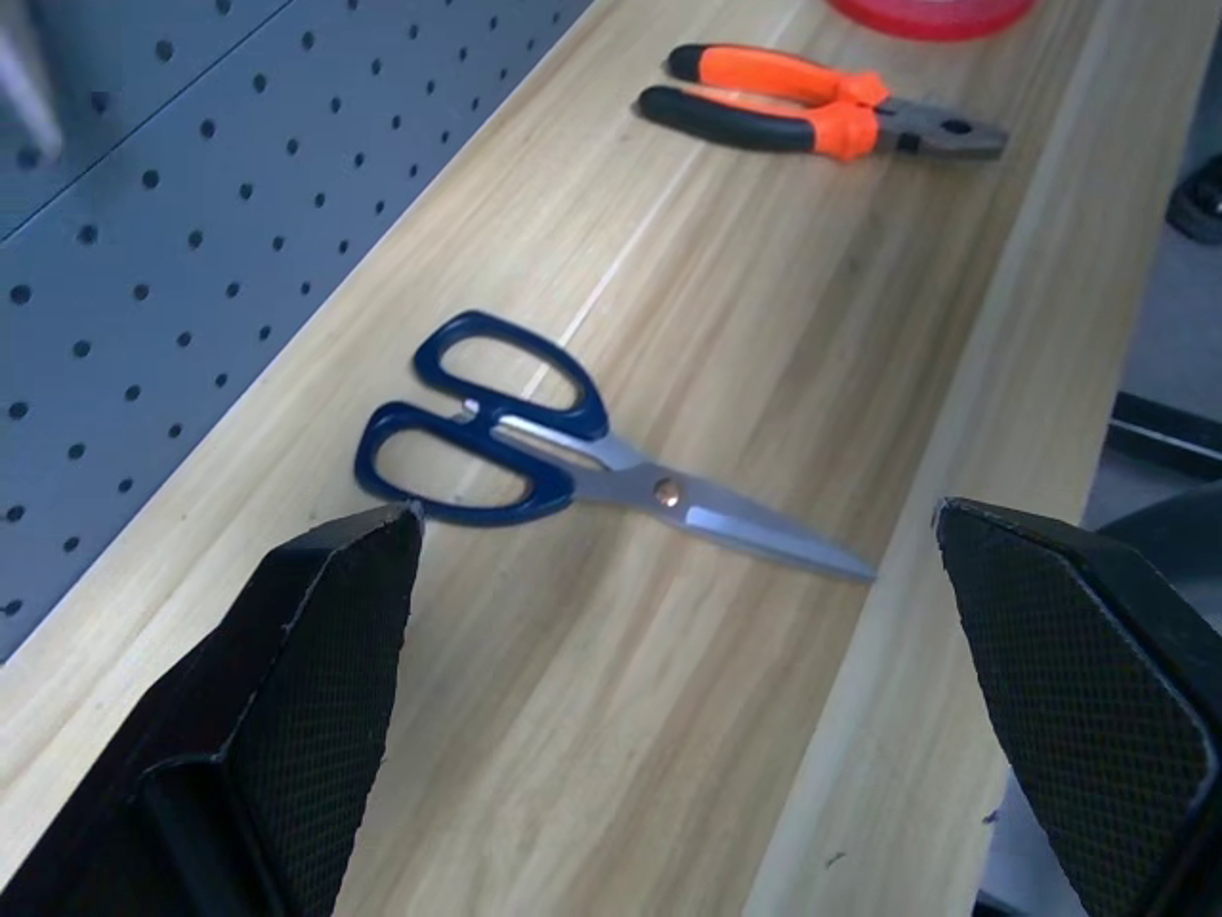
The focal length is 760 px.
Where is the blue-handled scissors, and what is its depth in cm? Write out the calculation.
Position in the image: (499, 421)
Endpoints: (462, 416), (873, 575)
Span in the image = √((873 − 462)² + (575 − 416)²) = 441 px
Real span ≈ 15.1 cm
Depth = focal length × real span / span in the image = 760 × 15.1 / 441 = 26.0 cm
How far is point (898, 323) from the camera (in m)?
0.29
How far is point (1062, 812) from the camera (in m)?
0.07
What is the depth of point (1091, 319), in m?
0.29
